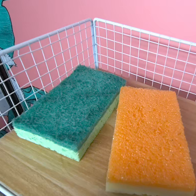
**Question:** distance from camera to the surface at x=125, y=131, in inches? No need to be exact.
**Answer:** 6 inches

**Question:** Estimate how far from the lens the green sponge at x=68, y=111 is. Measure in inches. No need to be exact.
**Answer:** 7 inches

**Question:** Where along the depth axis is the surface at x=63, y=133, counting from the camera, in inches? No need to be exact.
**Answer:** 6 inches

**Question:** Which is closest to the camera between the orange sponge at x=149, y=137 and the surface at x=155, y=44?
**Answer:** the orange sponge at x=149, y=137

**Question:** How far off is the surface at x=25, y=138 from whoever took this picture, in inches? No need to be exact.
**Answer:** 7 inches

**Question:** Tell me the distance from the viewpoint to the surface at x=174, y=52. Measure in inches. No need to be exact.
**Answer:** 13 inches

**Question:** Need depth of the surface at x=44, y=102 from the camera. Measure in inches. No need to be exact.
**Answer:** 8 inches

